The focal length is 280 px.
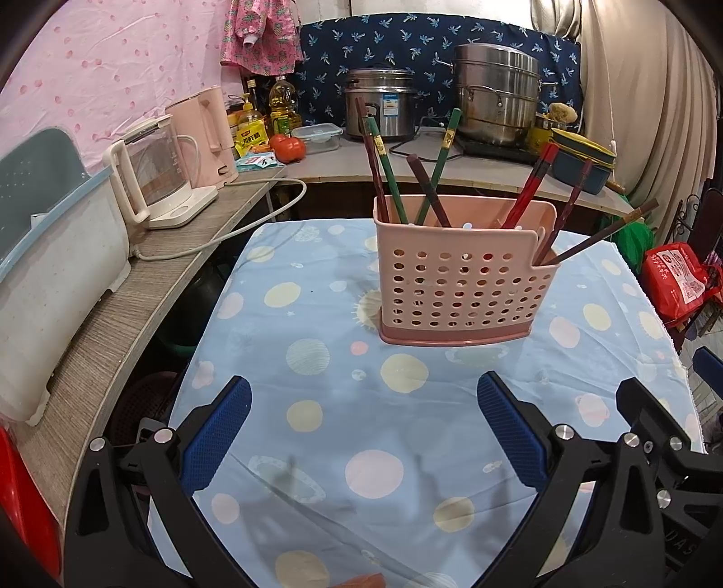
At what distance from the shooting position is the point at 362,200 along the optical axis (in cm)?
74.0

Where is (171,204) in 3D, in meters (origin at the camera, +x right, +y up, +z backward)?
(-0.373, 0.174, -0.433)

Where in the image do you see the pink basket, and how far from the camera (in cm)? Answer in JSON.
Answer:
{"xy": [460, 281], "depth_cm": 23.8}

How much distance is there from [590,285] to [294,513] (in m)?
0.494

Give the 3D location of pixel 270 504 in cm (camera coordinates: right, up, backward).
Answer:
(-7.8, -18.0, -17.8)

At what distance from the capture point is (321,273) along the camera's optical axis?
1.304 feet

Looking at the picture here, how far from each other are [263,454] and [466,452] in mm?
183

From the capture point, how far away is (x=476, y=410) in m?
0.233

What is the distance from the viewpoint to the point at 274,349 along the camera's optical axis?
0.996ft

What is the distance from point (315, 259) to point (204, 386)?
24.9cm

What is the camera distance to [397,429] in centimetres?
22.9

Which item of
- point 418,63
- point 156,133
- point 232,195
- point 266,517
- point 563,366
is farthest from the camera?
point 418,63

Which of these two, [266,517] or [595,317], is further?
[595,317]

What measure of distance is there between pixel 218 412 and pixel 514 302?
0.268 meters

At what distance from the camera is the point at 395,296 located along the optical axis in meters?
0.259

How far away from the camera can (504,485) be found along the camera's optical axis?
17.5cm

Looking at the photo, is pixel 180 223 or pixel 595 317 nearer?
pixel 595 317

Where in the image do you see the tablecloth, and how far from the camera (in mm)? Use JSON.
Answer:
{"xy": [316, 429], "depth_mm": 233}

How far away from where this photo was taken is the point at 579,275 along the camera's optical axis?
355 millimetres
